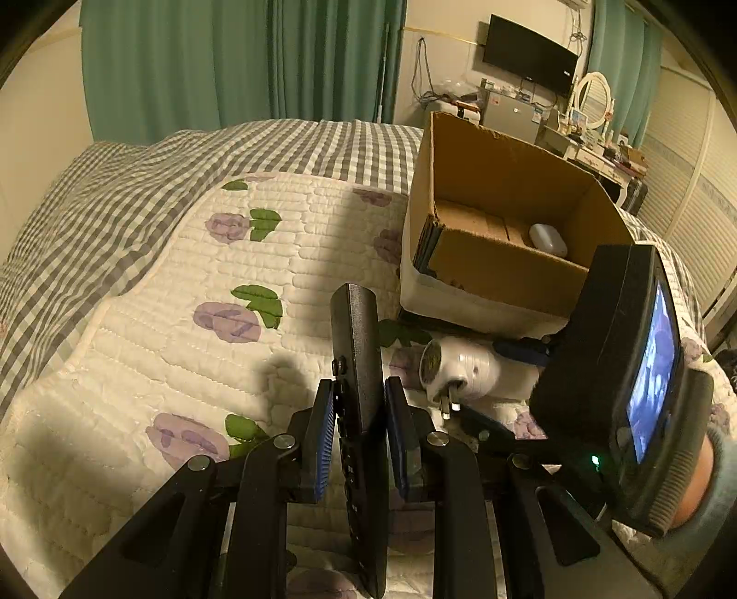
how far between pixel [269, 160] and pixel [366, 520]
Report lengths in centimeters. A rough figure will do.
35 cm
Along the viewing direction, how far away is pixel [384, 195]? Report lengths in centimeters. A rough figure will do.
28 cm
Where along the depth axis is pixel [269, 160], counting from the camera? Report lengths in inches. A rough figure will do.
12 in
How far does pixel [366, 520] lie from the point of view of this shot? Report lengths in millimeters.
89 mm
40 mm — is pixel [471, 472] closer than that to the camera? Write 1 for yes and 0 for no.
0
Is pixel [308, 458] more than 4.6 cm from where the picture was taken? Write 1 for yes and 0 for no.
1
